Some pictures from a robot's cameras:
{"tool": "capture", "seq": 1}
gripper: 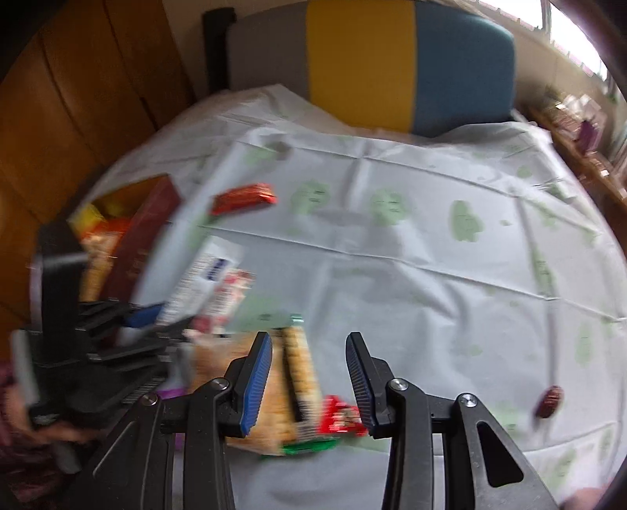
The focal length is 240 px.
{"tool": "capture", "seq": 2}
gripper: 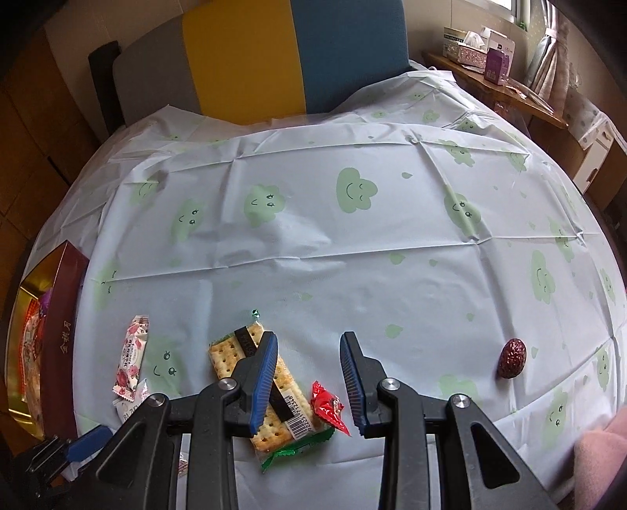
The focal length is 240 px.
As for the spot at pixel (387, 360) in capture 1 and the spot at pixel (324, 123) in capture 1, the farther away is the spot at pixel (324, 123) in capture 1.
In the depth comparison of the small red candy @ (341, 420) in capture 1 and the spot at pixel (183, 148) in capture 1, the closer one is the small red candy @ (341, 420) in capture 1.
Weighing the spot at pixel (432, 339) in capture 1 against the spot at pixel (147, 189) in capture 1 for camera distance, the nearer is the spot at pixel (432, 339) in capture 1.
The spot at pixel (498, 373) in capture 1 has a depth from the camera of 0.14 meters.
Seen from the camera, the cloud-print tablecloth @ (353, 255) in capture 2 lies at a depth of 0.20 meters.
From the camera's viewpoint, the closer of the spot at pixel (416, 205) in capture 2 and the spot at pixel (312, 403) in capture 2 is the spot at pixel (312, 403) in capture 2.
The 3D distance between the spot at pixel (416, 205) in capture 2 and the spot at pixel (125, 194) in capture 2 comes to 0.39 meters.
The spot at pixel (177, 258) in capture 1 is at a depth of 0.24 meters.
